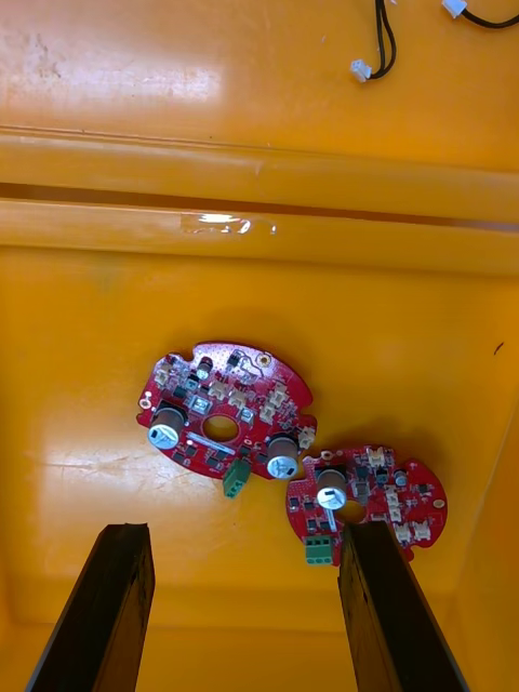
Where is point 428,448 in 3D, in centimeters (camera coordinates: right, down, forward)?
(10.3, 6.5, 24.4)

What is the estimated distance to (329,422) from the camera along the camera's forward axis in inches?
9.35

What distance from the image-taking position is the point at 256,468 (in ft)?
0.791

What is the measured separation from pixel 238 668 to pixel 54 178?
1.034 feet

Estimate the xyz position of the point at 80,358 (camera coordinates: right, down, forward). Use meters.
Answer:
(-0.089, 0.012, 0.224)

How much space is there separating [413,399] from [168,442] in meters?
0.134

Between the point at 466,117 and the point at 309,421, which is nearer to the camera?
the point at 466,117

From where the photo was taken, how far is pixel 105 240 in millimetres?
140

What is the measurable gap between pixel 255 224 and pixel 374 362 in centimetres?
12.0

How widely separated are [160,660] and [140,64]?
0.351 m

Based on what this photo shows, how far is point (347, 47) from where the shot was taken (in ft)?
0.578

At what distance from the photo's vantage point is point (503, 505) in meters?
0.242

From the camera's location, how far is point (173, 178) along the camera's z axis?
0.133 m

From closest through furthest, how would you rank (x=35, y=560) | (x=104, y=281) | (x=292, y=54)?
(x=292, y=54)
(x=104, y=281)
(x=35, y=560)

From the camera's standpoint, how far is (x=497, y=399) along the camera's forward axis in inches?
9.17

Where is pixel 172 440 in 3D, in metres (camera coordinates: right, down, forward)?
(-0.039, 0.053, 0.214)

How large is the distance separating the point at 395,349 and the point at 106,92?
0.600ft

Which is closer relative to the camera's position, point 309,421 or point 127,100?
point 127,100

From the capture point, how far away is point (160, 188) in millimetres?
134

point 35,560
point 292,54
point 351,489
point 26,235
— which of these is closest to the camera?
point 26,235

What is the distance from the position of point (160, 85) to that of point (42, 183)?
0.081 metres

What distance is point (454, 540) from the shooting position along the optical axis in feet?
0.879

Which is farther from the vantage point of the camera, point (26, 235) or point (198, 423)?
point (198, 423)
